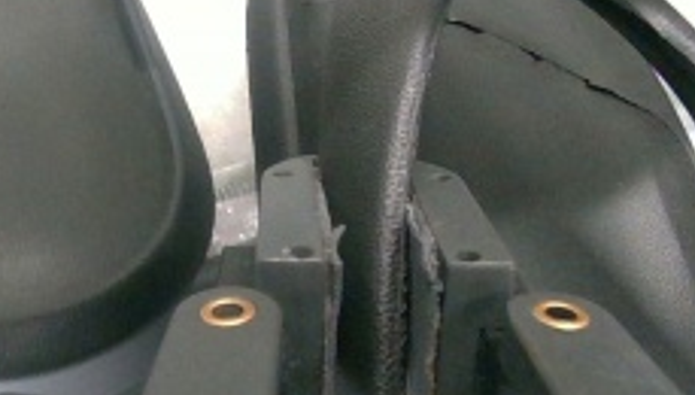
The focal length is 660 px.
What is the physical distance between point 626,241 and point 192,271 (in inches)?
4.48

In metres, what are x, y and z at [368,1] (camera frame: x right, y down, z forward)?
(0.004, -0.036, 0.123)

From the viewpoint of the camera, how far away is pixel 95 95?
6.41 inches

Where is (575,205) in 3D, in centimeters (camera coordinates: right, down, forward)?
(6.1, 0.2, 18.1)

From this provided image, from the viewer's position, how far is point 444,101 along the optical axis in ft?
0.611

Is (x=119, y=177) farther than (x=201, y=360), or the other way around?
(x=119, y=177)

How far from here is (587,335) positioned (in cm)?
7.3

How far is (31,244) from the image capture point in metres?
0.134

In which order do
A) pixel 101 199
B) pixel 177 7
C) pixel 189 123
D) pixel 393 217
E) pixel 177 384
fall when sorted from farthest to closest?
pixel 177 7
pixel 189 123
pixel 101 199
pixel 393 217
pixel 177 384

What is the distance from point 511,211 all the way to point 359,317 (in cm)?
9.4

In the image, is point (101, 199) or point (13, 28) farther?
point (13, 28)

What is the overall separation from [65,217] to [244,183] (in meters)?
0.061

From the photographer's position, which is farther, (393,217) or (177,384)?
(393,217)

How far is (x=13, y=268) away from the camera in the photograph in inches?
5.08

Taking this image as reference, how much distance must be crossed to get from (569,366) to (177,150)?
0.111 m

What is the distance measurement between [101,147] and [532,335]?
0.115 m

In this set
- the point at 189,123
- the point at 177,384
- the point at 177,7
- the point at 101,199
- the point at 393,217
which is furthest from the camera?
the point at 177,7

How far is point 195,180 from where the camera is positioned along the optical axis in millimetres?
153

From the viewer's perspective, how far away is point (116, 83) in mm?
166

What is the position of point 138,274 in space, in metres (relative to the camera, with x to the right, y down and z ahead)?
(-0.043, 0.016, 0.133)

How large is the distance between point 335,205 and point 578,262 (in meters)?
0.095

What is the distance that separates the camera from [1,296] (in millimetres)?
125

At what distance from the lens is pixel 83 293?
0.421 feet
